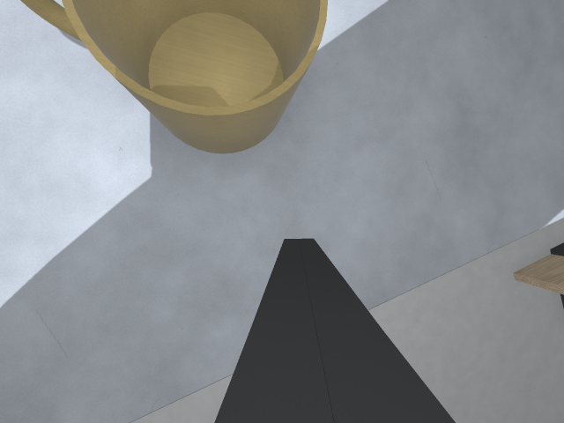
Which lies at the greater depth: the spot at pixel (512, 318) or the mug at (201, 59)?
The spot at pixel (512, 318)
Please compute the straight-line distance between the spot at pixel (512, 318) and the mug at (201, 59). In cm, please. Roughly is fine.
About 167 cm
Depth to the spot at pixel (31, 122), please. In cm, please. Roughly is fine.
About 14 cm
